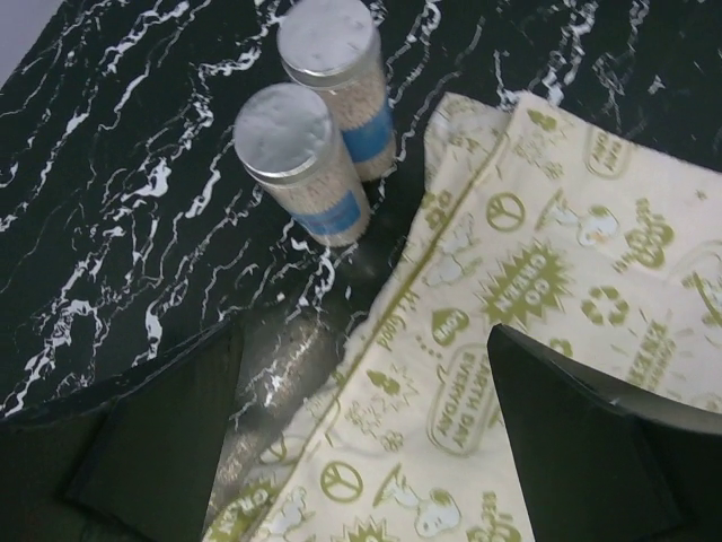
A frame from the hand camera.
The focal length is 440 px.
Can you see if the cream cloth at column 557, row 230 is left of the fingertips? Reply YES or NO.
NO
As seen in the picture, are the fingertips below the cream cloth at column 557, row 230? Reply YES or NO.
YES
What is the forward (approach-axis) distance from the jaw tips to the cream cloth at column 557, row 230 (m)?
0.159 m
